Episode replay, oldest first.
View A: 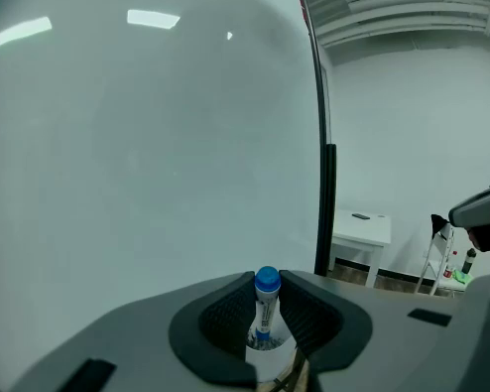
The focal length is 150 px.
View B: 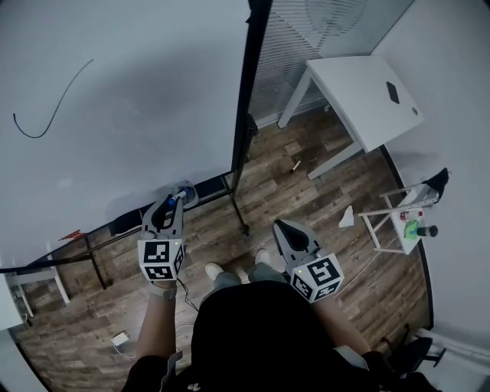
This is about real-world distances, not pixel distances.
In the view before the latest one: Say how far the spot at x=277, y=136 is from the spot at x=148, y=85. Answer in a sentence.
The distance from the spot at x=277, y=136 to the spot at x=148, y=85 is 13.8 cm.
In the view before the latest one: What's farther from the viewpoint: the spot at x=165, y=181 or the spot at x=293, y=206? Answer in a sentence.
Measured from the camera, the farther of the spot at x=165, y=181 and the spot at x=293, y=206 is the spot at x=293, y=206.
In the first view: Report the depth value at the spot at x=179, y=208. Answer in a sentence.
From where the picture was taken, the spot at x=179, y=208 is about 11.5 cm away.
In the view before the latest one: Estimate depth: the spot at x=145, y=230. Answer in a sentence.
The camera is separated from the spot at x=145, y=230 by 10.0 cm.
